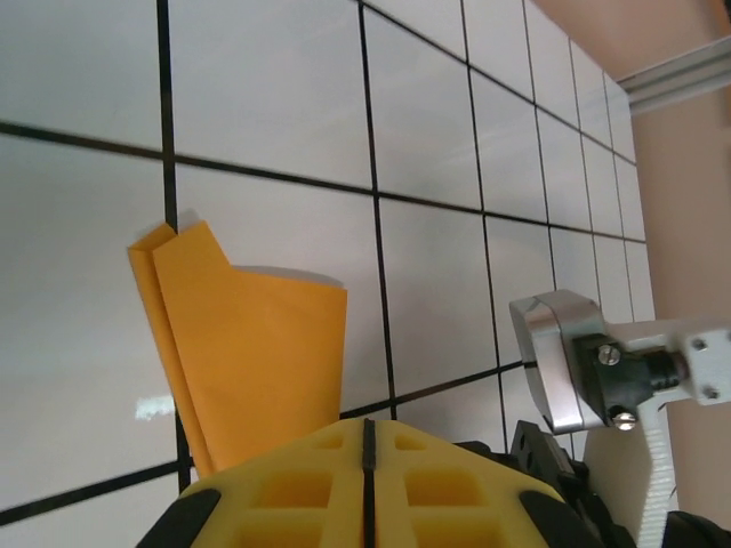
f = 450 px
Is the camera more than 88 mm away from the paper plane seen at column 256, row 354? Return a boolean. -> true
What's the 3D distance pixel column 173, row 99 to the paper plane seen at column 256, row 354? Measure in mm. Digits only. -> 93
How far away does pixel column 173, row 99 sit from the point where this was shot? Measure in mm. Digits only. -> 153
Looking at this photo, what's the depth of pixel column 663, row 482? Measure in mm. Digits only. -> 129
For my depth test, please say which of pixel column 137, row 380 and pixel column 575, row 262 is the farther object. -> pixel column 575, row 262
